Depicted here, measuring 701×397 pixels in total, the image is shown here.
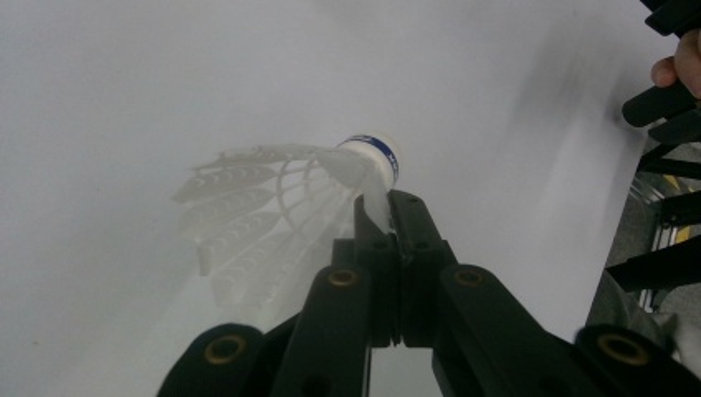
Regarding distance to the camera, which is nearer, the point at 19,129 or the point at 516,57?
the point at 19,129

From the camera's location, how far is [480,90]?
0.854 ft

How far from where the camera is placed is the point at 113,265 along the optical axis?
0.544 ft

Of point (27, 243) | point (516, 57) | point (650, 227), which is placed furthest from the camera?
point (650, 227)

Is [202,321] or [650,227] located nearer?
[202,321]

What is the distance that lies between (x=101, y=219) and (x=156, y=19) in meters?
0.118

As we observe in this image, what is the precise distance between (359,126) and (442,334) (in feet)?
0.555

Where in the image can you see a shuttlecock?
(288, 199)

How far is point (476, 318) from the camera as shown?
59mm

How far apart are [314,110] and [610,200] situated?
23.0 cm

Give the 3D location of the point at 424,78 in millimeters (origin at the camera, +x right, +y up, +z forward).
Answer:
(51, 84, 249)

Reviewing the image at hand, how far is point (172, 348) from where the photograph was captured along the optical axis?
164 mm

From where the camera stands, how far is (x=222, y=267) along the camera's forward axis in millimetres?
165

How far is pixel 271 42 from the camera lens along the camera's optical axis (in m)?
0.222

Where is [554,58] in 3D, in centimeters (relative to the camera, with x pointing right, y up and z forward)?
(16.7, 11.5, 29.1)

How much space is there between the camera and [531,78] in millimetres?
278

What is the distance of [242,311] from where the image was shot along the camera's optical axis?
0.166 meters

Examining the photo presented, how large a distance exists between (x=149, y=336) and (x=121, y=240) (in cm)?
4.7
